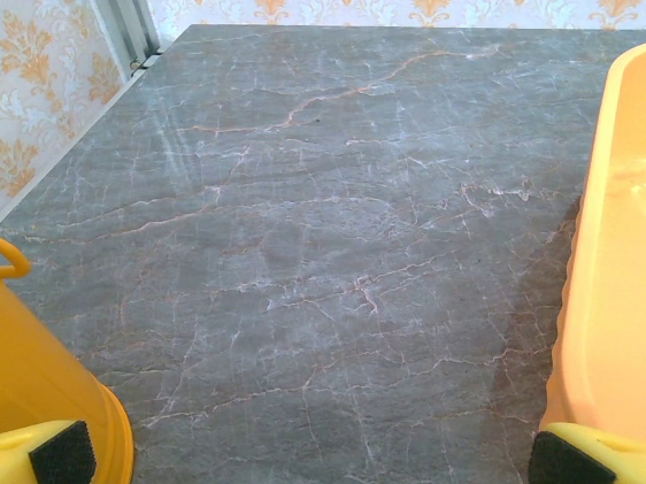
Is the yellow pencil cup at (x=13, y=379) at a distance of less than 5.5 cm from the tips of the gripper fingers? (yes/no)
No
